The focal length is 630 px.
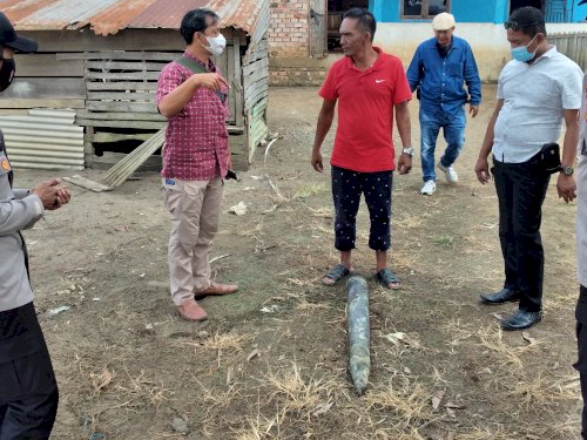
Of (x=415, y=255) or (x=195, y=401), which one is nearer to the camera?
(x=195, y=401)

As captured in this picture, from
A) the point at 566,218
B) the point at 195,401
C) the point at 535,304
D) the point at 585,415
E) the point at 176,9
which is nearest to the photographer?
the point at 585,415

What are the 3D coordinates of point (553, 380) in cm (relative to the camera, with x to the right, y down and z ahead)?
(144, 89, 351)

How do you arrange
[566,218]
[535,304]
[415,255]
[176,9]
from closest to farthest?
[535,304]
[415,255]
[566,218]
[176,9]

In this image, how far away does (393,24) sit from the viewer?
607 inches

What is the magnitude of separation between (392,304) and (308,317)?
0.63 metres

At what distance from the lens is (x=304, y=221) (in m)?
6.46

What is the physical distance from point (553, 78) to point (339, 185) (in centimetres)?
158

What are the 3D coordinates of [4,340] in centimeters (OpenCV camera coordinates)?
(-105, 44, 228)

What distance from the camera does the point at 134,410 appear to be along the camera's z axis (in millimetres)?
3345

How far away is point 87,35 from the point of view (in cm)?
814

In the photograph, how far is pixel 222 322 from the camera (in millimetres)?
4276

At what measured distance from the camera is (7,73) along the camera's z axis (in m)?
2.31

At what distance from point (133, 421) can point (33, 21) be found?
643 centimetres

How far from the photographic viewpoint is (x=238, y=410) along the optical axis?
131 inches

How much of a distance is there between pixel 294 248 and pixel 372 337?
1814 mm

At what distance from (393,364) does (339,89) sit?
1.88m

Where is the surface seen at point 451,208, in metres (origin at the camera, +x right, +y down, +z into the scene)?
(1.74, -0.13, 6.89)

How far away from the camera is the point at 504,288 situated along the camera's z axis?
457 cm

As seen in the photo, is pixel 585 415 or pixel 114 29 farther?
pixel 114 29

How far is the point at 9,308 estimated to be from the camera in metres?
2.25

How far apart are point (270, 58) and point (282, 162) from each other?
270 inches

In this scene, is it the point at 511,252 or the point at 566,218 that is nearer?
the point at 511,252
